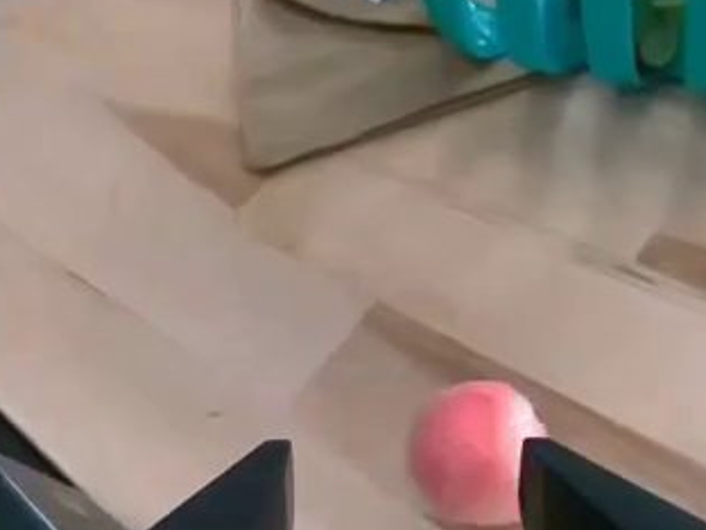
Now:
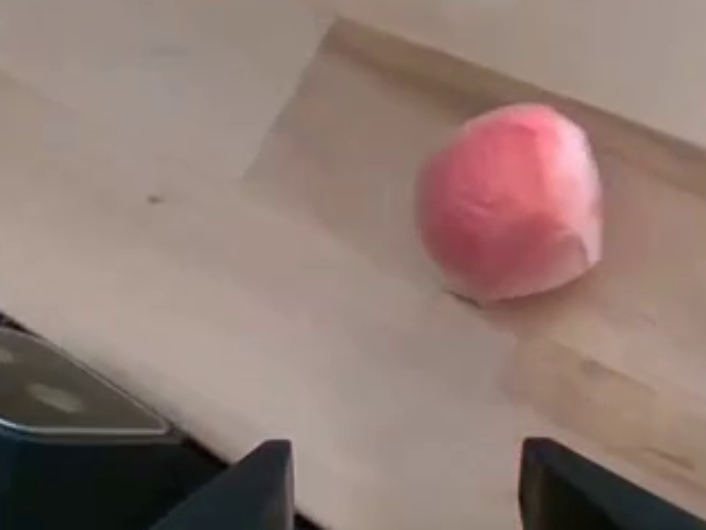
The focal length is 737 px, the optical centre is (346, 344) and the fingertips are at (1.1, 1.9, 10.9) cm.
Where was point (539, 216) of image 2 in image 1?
[489, 463]
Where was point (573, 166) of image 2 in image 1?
[519, 428]
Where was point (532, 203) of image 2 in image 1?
[486, 453]
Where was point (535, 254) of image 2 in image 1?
[485, 490]
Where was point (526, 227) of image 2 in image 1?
[479, 470]
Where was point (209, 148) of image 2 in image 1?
[263, 382]
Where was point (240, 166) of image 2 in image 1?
[285, 398]
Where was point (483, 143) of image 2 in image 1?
[459, 404]
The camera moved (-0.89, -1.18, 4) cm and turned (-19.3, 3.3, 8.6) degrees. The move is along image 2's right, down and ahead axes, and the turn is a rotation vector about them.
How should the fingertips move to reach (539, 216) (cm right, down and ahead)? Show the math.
Same point in image 1: (489, 463)
Lens distortion: small
Corrected for the turn = (489, 463) rotated by (19.3, -3.3, -8.6) degrees = (443, 194)
Disparity in x = 443 - 539 = -96 px
Pixels from centre = 443 - 346 = 97 px
Depth = (focal length * move right - pixels from centre * move ahead) / disparity = (737 * (-0.89) - 97 * 4) / (-96) = (-655.93 - 388) / (-96) = -1043.93 / (-96) = 10.9 cm
Right of the camera = (x - centre x) * depth / focal length = (539 - 346) * 10.9 / 737 = 2.9 cm
Down from the camera = (y - centre y) * depth / focal length = (216 - 344) * 10.9 / 737 = -1.9 cm
Offset = (right, down, depth) - fingertips = (2.9, -1.9, 10.9) - (1.1, 1.9, 10.9) = (1.8, -3.8, 0.0) cm
Between the fingers? no
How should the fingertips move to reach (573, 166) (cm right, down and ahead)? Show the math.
Same point in image 1: (519, 428)
Lens distortion: small
Corrected for the turn = (519, 428) rotated by (19.3, -3.3, -8.6) degrees = (470, 154)
Disparity in x = 470 - 573 = -103 px
Pixels from centre = 470 - 346 = 124 px
Depth = (focal length * move right - pixels from centre * move ahead) / disparity = (737 * (-0.89) - 124 * 4) / (-103) = (-655.93 - 496) / (-103) = -1151.93 / (-103) = 11.2 cm
Right of the camera = (x - centre x) * depth / focal length = (573 - 346) * 11.2 / 737 = 3.4 cm
Down from the camera = (y - centre y) * depth / focal length = (166 - 344) * 11.2 / 737 = -2.7 cm
Offset = (right, down, depth) - fingertips = (3.4, -2.7, 11.2) - (1.1, 1.9, 10.9) = (2.3, -4.6, 0.3) cm
Between the fingers? no
